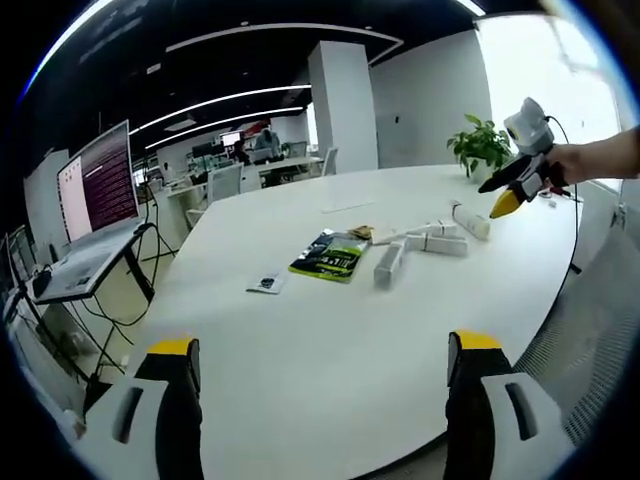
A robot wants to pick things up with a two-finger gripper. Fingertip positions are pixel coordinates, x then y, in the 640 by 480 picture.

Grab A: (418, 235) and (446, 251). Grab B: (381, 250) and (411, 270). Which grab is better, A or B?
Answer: B

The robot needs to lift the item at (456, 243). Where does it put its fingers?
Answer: [[377, 258], [412, 255]]

